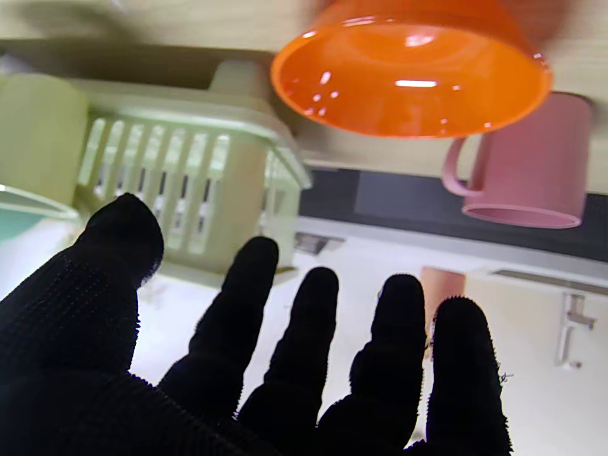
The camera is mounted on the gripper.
(1) Estimate the camera's range to the point at (142,66).
1. 19 cm
2. 34 cm
Solution: 2
(2) Given the point at (143,295) and the point at (583,184), return the one farther from the camera.
1. the point at (583,184)
2. the point at (143,295)
Solution: 2
(3) checking depth order, the point at (313,145) or the point at (85,207) nearer the camera?
1. the point at (313,145)
2. the point at (85,207)
Solution: 2
(4) Length of the straight line joining the point at (143,295) and the point at (115,179)?
1. 31 cm
2. 61 cm
3. 16 cm
Solution: 2
(5) If you measured from the camera, how much farther would the point at (115,179) be than the point at (456,38)?
1. 9 cm
2. 5 cm
Solution: 2
